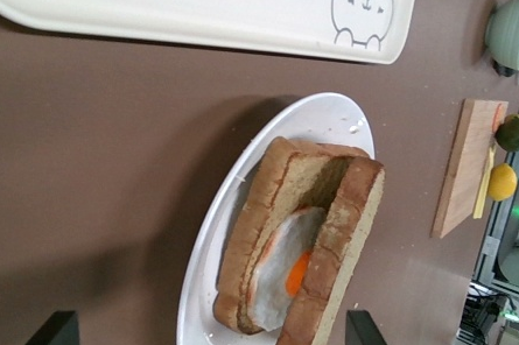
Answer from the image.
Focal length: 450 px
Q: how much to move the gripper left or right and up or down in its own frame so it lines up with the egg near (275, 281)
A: 0.032 m right / 0.035 m down
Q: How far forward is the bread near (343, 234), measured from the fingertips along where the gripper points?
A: approximately 0.101 m
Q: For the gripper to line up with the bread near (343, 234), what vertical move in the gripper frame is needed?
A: 0.004 m up
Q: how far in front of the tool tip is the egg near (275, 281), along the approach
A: approximately 0.127 m
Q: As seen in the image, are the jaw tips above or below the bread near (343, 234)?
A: below
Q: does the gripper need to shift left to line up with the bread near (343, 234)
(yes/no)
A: no
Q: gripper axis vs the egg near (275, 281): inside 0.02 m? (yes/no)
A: no
